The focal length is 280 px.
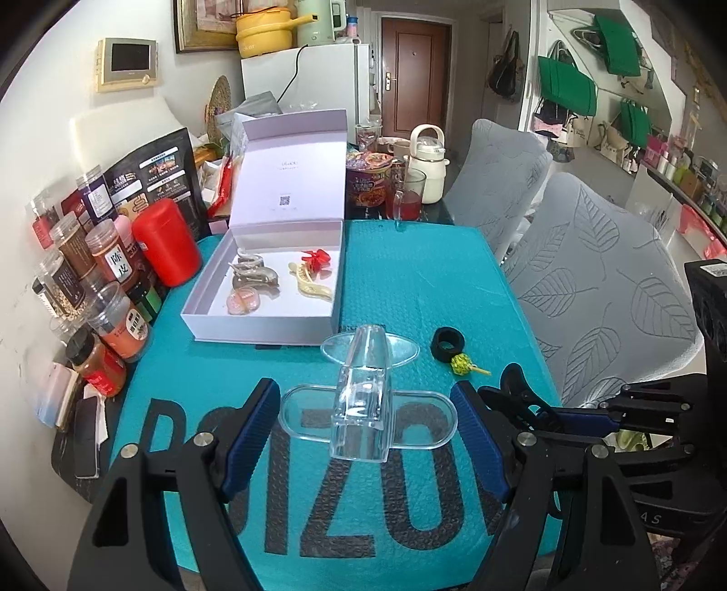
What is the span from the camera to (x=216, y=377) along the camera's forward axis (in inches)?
13.17

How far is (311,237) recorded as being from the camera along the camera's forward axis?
502 mm

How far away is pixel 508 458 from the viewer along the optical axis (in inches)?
2.55

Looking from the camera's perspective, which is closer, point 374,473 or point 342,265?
point 374,473

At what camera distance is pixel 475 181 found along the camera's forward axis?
2.730ft

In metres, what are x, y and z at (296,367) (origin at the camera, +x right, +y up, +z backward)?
(-0.085, -0.076, -0.349)

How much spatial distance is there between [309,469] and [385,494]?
0.280 feet

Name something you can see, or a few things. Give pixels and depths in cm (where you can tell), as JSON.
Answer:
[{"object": "box", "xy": [272, 325], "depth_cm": 34.4}, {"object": "clear clip", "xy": [363, 400]}]

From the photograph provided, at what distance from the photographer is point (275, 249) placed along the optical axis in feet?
1.684

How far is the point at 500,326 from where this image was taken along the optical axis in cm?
38.3

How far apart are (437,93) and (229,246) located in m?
3.975

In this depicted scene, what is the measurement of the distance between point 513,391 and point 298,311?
32.8 cm

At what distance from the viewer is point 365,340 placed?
4.61 inches

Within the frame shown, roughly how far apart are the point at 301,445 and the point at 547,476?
0.277 metres

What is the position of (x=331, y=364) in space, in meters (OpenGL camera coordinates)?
(-0.039, -0.072, -0.352)

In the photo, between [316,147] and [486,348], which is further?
[316,147]

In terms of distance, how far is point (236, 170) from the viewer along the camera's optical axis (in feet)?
1.682

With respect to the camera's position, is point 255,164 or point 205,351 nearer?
point 205,351
